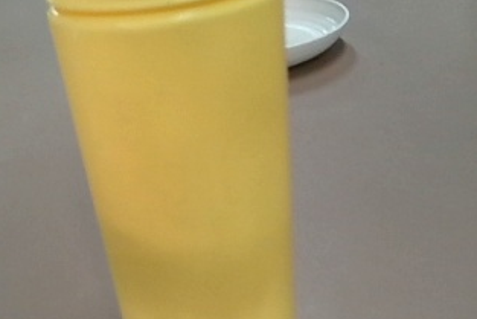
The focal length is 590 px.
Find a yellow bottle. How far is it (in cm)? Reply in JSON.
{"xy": [176, 132], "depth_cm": 14.8}
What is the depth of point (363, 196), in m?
0.317
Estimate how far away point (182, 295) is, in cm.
17.8
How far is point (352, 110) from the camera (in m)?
0.411
